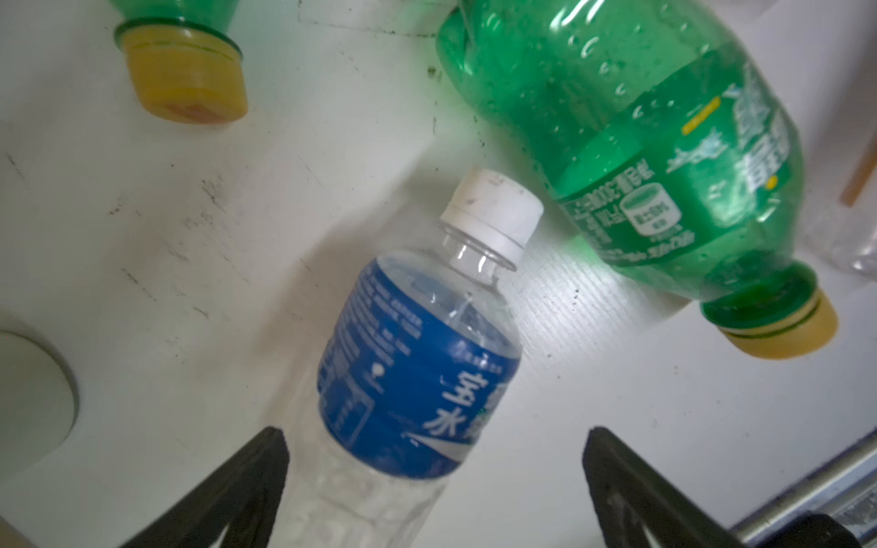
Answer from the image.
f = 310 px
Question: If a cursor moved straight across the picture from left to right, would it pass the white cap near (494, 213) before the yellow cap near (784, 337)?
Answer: yes

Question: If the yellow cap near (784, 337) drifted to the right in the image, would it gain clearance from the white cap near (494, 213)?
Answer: yes

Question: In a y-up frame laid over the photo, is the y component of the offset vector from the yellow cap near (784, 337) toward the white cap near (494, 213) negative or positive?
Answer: positive

